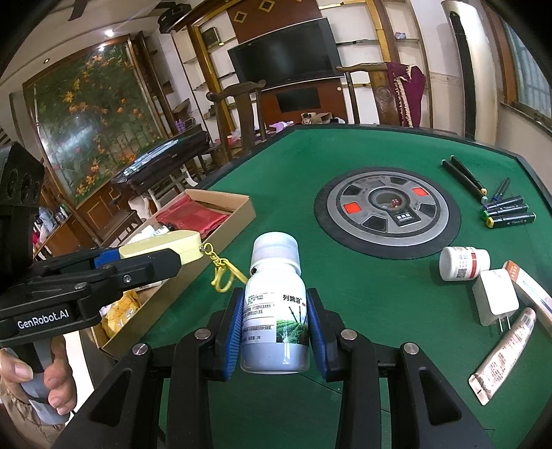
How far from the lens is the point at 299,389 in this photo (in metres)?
0.139

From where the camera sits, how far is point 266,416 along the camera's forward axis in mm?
126

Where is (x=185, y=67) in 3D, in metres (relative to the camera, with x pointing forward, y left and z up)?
(2.111, 1.265, 2.474)

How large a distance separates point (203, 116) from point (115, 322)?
3.316 metres

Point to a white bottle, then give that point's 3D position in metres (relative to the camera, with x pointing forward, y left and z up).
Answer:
(274, 311), at (0.094, -0.001, -0.033)

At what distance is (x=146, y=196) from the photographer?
1.910 meters

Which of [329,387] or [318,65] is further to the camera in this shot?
[318,65]

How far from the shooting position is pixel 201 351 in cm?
7.0

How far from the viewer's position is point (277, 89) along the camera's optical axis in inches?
80.08

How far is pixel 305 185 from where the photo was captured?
37.5cm

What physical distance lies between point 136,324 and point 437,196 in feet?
1.490

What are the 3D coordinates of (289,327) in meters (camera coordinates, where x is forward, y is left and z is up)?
(0.090, -0.007, -0.040)

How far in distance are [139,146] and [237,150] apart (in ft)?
5.263

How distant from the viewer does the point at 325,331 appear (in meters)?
0.081

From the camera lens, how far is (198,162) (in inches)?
108.74

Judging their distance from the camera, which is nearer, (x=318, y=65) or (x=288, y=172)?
(x=288, y=172)

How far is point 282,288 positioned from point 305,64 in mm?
2366

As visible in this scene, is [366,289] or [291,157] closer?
[366,289]
